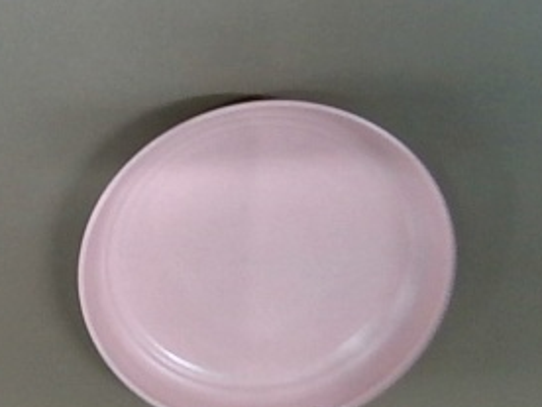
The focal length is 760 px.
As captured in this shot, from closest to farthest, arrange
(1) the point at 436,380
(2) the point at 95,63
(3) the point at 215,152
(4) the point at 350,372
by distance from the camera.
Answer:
(2) the point at 95,63 < (3) the point at 215,152 < (4) the point at 350,372 < (1) the point at 436,380

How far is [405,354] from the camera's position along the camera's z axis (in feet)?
1.47

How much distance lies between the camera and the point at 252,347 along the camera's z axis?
450 mm

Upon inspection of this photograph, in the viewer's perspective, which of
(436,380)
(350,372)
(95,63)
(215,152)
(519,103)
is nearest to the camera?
(95,63)

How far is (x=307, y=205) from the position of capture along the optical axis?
0.42 metres

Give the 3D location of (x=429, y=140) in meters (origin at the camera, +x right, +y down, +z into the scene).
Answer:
(0.082, -0.034, 0.426)

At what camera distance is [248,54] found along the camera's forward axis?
387 millimetres

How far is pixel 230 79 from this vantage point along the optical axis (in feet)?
1.28

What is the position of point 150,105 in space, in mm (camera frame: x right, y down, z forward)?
(-62, -51, 388)

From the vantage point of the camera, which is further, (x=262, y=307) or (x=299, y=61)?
(x=262, y=307)

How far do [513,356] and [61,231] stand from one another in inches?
11.05

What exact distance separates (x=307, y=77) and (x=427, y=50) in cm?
6.2

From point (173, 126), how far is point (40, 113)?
7.0cm

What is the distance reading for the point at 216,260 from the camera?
426 millimetres

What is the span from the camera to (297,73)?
0.40 metres

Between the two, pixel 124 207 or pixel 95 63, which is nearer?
pixel 95 63

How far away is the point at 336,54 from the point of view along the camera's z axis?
396mm

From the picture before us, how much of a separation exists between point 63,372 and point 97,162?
134mm

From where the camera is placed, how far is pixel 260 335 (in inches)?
17.65

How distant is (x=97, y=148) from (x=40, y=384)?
153mm

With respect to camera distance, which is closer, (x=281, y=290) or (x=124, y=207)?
(x=124, y=207)

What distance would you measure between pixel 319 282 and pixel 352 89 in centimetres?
11.0

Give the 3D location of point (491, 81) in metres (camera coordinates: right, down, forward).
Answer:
(0.113, -0.064, 0.418)
